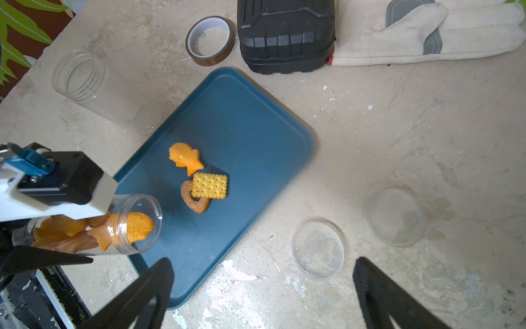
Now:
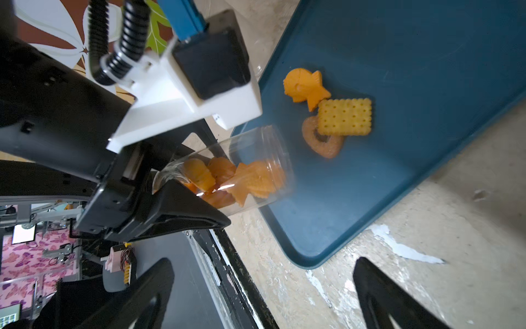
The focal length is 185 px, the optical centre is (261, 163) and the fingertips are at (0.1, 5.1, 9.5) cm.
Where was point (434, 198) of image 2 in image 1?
[254, 239]
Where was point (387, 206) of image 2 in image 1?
[231, 246]
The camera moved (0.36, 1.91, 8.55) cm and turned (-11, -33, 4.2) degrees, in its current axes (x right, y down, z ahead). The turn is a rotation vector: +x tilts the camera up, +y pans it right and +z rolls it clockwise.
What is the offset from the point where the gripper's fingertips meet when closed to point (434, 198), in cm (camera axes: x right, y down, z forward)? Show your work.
Same point in image 1: (254, 239)
Lens distortion: small
Without the rotation = (254, 239) rotated by (11, 33, -4.2) degrees = (374, 204)
Parallax in x = 374 - 434 = -60 px
Pixels from centre = 374 - 261 = 113 px
Depth = (focal length × move right - pixels from centre × move ahead) / parallax = (185 × 0.36 - 113 × 8.55) / (-60) = (66.6 - 966.15) / (-60) = -899.55 / (-60) = 15.0 cm
Right of the camera ≈ 14.0 cm
Down from the camera ≈ 2.6 cm
From the fingertips = (right, down, depth) - fingertips = (14.0, 2.6, 15.0) - (0.1, 5.1, 9.5) = (13.9, -2.5, 5.5) cm
Between the fingers? no
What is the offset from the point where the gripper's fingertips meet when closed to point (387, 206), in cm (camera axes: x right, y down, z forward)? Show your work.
Same point in image 1: (231, 246)
Lens distortion: small
Without the rotation = (231, 246) rotated by (11, 33, -4.2) degrees = (346, 208)
Parallax in x = 346 - 387 = -41 px
Pixels from centre = 346 - 261 = 85 px
Depth = (focal length × move right - pixels from centre × move ahead) / parallax = (185 × 0.36 - 85 × 8.55) / (-41) = (66.6 - 726.75) / (-41) = -660.15 / (-41) = 16.1 cm
Right of the camera ≈ 11.0 cm
Down from the camera ≈ 3.5 cm
From the fingertips = (right, down, depth) - fingertips = (11.0, 3.5, 16.1) - (0.1, 5.1, 9.5) = (10.9, -1.6, 6.6) cm
Between the fingers? no
